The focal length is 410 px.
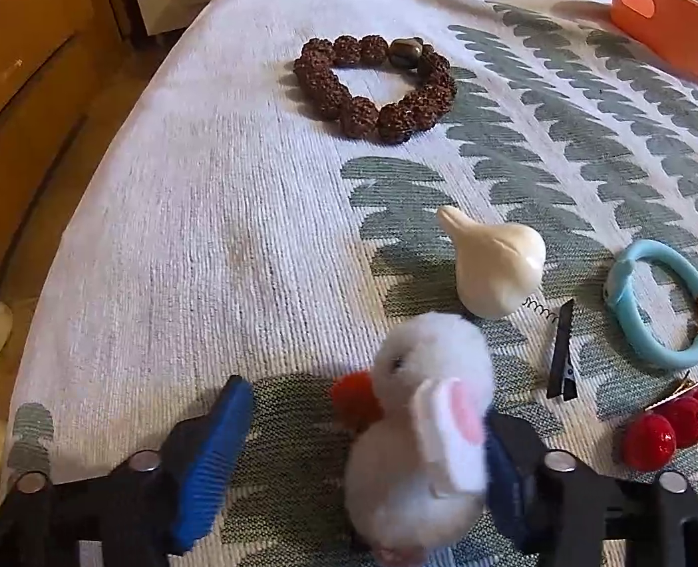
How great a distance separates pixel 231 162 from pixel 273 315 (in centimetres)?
8.8

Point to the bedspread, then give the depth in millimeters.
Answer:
(184, 257), 155 millimeters

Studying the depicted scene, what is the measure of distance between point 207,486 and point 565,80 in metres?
0.318

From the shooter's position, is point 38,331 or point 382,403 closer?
point 382,403

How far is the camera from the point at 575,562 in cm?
4.7

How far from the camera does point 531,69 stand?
25.3 centimetres

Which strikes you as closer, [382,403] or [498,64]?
[382,403]

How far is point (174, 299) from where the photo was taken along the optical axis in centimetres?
14.4

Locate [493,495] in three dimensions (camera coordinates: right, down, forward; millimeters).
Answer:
(31, 46, 76)

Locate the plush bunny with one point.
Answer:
(420, 440)

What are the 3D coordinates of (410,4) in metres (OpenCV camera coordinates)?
(0.056, -0.250, 0.305)

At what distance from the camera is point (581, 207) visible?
6.69 inches

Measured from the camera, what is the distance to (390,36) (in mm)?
256

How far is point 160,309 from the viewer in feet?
0.468

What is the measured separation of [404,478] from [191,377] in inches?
3.17

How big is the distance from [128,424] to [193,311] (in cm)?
4.8

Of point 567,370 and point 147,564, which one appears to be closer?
point 147,564

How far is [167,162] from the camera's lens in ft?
0.638

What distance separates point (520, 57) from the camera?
0.266m
